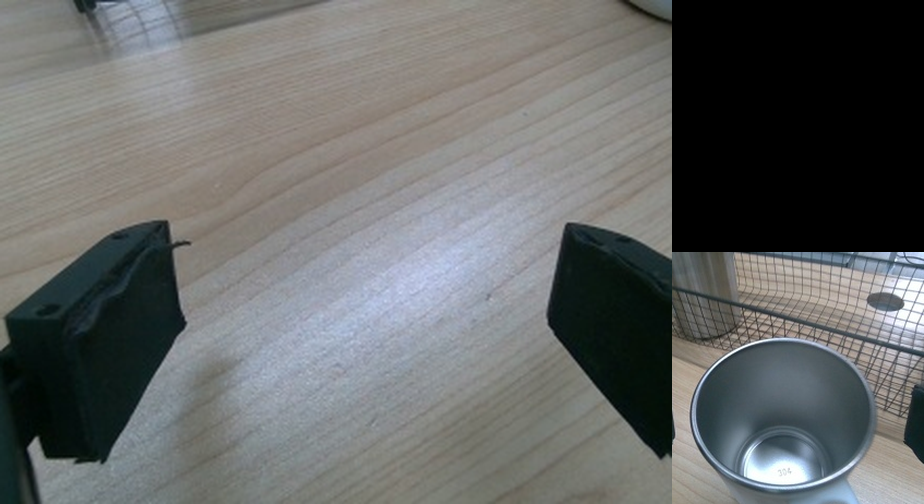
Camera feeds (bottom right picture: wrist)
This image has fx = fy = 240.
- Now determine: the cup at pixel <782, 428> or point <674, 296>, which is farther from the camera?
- I think point <674, 296>.
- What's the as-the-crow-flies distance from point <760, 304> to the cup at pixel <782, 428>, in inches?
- Roughly 9 in.
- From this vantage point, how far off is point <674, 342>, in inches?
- It's roughly 11 in from the lens.
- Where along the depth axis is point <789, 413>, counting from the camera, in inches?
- Point <789, 413> sits about 7 in away.
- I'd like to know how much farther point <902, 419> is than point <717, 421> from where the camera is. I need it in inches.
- Just about 4 in.
